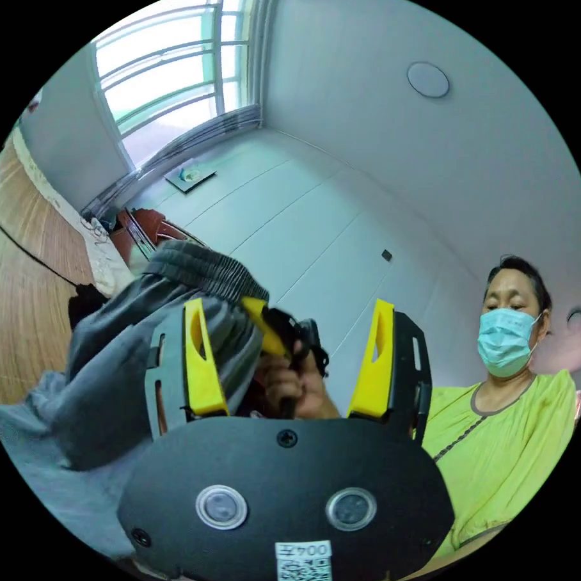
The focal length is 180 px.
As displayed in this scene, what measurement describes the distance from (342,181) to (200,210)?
180.7cm

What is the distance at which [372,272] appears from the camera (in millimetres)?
1730

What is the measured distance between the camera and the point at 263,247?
1.659 metres

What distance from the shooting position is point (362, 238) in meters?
1.844

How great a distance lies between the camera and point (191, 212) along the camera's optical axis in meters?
1.692

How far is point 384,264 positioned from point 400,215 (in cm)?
91.5

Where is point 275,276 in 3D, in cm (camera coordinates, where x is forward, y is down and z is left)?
(159.1, -12.3, 13.3)

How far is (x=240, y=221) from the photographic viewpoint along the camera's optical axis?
5.645 feet

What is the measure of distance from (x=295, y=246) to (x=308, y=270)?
27.5cm

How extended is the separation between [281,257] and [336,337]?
87.6 centimetres

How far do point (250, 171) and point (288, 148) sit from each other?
2.762 ft

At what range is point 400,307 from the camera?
164.1 centimetres

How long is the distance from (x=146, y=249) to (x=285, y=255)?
1291 millimetres

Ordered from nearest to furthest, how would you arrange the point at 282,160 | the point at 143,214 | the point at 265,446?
the point at 265,446
the point at 143,214
the point at 282,160

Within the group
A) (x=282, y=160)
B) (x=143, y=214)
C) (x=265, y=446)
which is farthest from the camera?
(x=282, y=160)

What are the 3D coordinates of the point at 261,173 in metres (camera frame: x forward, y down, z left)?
(1.988, -1.472, 0.360)

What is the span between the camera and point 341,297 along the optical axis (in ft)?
5.292

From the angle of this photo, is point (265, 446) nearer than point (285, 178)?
Yes

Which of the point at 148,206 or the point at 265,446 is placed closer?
the point at 265,446

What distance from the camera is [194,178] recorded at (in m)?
1.840

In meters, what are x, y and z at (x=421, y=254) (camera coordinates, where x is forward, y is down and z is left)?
(1.895, -0.468, -1.642)

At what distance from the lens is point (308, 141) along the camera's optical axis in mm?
2290

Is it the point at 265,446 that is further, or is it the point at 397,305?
the point at 397,305
